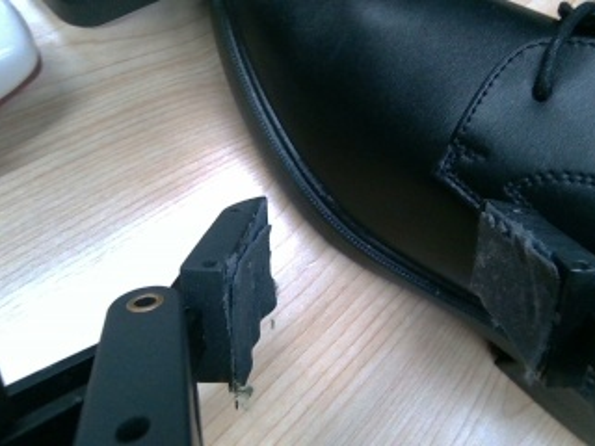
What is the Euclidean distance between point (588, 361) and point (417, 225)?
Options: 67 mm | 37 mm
67 mm
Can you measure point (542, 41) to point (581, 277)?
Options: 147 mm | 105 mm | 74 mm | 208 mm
74 mm
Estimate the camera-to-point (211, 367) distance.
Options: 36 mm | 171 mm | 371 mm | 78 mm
78 mm
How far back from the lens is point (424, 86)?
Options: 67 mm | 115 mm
115 mm
